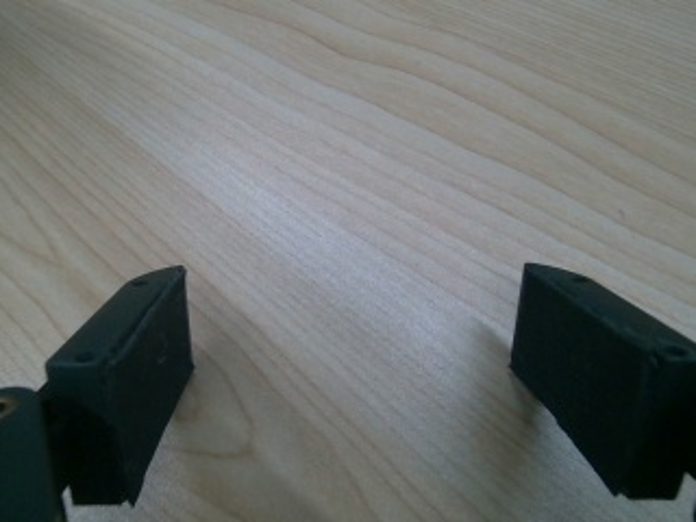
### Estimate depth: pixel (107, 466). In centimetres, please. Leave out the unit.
6.2

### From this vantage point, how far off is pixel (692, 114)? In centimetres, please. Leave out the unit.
15.4

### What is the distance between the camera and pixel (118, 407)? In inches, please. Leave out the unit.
2.4

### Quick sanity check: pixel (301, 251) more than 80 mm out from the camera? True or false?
true

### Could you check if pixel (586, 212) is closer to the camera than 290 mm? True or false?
true

